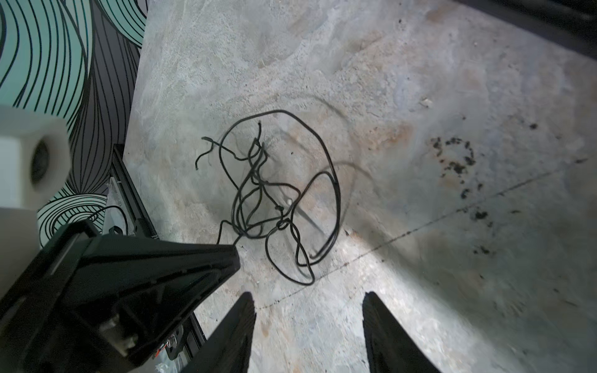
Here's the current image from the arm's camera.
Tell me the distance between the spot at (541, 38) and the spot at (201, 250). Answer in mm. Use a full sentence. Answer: The actual distance between the spot at (541, 38) and the spot at (201, 250) is close to 198 mm.
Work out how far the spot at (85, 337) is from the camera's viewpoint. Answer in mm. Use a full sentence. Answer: The spot at (85, 337) has a depth from the camera of 101 mm.
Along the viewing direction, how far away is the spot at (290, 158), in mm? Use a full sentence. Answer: Looking through the camera, the spot at (290, 158) is about 165 mm away.
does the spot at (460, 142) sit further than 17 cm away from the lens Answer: no
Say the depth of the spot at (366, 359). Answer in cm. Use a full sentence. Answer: The camera is separated from the spot at (366, 359) by 13.2 cm.
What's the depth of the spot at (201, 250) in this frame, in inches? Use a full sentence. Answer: The spot at (201, 250) has a depth from the camera of 5.4 in.
